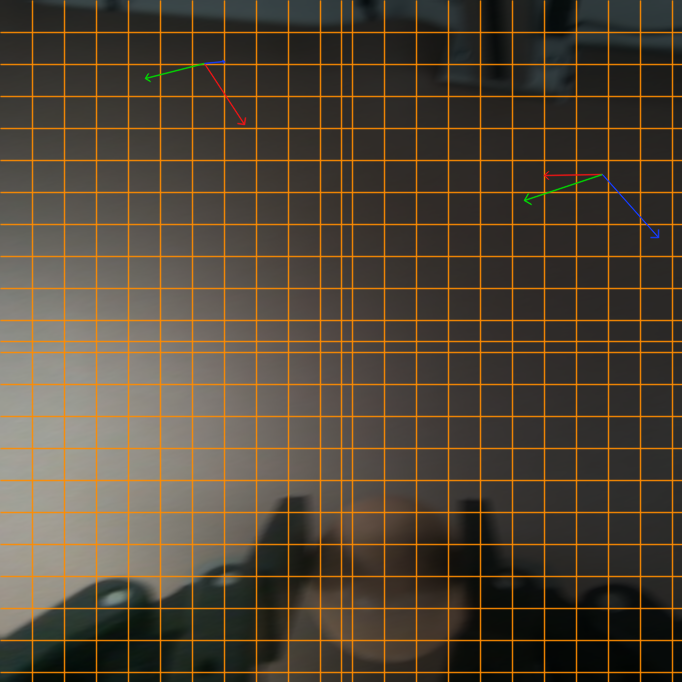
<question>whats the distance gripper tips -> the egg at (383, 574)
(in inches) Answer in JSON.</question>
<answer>{"estimate_in": 0.6}</answer>
